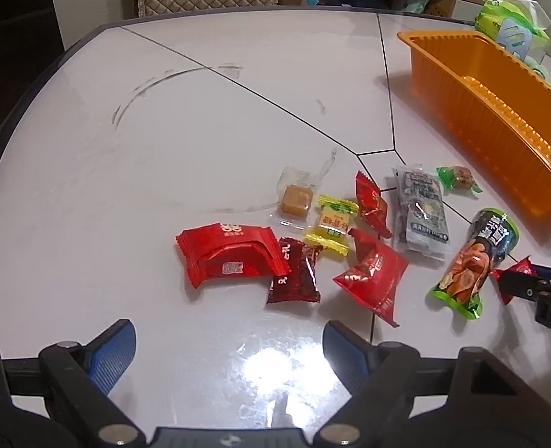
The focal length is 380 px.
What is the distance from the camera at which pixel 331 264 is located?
27.1cm

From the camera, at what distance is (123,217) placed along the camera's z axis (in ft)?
0.895

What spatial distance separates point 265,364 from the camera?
222mm

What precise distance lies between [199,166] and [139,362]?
0.555ft

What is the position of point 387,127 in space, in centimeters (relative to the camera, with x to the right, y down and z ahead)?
(11.8, -10.0, 37.7)

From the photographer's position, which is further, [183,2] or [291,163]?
[183,2]

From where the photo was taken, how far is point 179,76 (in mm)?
393

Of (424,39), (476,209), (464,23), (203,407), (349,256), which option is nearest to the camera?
(203,407)

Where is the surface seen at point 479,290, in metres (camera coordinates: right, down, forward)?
(0.158, 0.049, 0.258)

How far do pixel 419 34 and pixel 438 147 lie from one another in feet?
0.483

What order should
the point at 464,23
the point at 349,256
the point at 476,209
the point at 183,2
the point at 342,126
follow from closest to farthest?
1. the point at 349,256
2. the point at 476,209
3. the point at 342,126
4. the point at 464,23
5. the point at 183,2

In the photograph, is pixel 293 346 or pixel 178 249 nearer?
pixel 293 346

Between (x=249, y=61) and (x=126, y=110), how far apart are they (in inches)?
6.39

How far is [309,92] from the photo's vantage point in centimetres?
39.6

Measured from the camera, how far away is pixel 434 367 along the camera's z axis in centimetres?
8.8

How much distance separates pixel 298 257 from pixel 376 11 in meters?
0.560

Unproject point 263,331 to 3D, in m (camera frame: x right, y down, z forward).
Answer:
(-0.007, 0.068, 0.235)

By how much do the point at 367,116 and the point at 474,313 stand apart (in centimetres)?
23.2

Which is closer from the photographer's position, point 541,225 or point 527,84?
point 541,225

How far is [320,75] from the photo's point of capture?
42.1 cm

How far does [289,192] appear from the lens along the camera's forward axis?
0.939ft

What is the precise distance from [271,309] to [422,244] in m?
0.121

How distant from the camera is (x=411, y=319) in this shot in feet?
0.827
